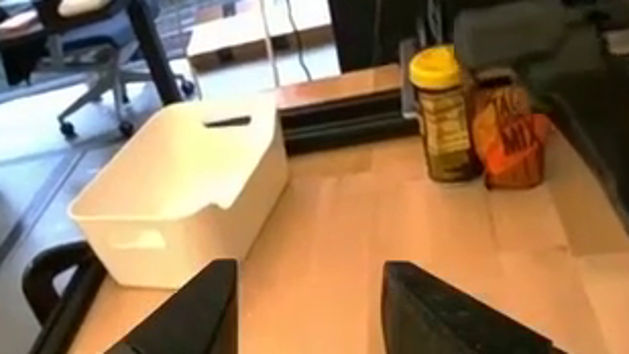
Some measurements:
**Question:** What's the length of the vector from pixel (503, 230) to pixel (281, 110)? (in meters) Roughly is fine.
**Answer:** 0.30

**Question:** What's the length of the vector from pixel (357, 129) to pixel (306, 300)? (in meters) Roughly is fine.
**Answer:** 0.22

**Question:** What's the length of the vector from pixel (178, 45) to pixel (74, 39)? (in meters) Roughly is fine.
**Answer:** 0.63

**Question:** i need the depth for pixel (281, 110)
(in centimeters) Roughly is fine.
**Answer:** 73

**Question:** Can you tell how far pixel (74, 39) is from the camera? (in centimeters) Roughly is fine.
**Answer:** 288

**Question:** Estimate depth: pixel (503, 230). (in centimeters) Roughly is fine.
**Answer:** 51

